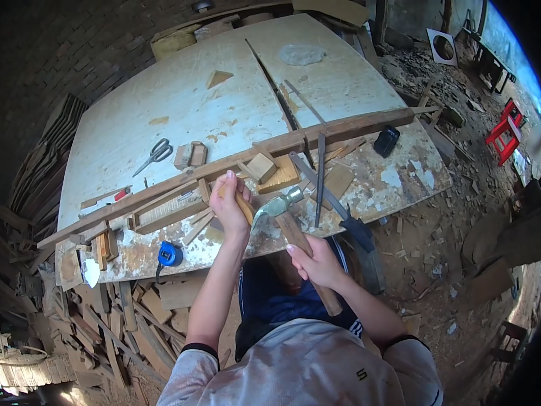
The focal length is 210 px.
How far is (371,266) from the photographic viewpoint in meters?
0.51

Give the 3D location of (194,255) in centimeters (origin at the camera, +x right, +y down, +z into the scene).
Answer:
(-19.5, 13.8, 50.6)

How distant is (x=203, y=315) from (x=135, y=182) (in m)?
0.52

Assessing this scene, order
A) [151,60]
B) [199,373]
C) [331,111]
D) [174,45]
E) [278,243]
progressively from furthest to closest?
[151,60] > [174,45] > [331,111] > [278,243] > [199,373]

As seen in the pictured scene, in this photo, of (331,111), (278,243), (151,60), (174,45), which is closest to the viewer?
(278,243)

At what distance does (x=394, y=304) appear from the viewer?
1040mm

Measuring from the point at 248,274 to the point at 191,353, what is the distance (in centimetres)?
54.3

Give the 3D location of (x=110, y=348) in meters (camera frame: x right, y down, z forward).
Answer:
(-1.257, 1.211, 0.995)

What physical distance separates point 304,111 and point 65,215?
116.4 centimetres

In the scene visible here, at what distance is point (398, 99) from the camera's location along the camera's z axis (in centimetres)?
57.2

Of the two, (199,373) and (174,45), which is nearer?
(199,373)

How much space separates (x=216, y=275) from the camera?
0.37 m

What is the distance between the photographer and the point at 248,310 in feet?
2.20

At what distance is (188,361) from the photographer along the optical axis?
27.5 centimetres

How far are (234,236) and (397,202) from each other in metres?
0.42

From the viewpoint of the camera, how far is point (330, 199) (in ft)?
1.62

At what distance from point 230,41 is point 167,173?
834 millimetres

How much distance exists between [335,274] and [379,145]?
0.38 meters

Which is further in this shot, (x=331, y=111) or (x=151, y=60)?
(x=151, y=60)

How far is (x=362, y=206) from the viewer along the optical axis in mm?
483

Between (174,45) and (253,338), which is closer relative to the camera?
(253,338)

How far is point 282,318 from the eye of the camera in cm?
55.5

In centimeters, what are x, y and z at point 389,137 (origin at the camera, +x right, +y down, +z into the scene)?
(35.8, -18.9, 52.3)
